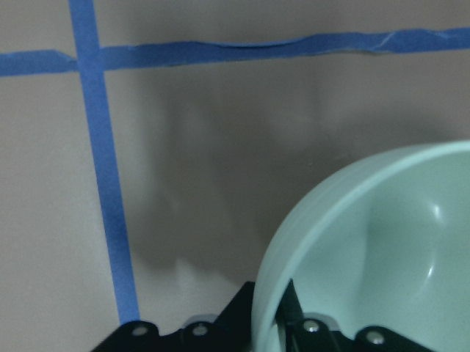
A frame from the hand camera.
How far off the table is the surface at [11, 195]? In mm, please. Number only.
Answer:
0
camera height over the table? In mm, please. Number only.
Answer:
161
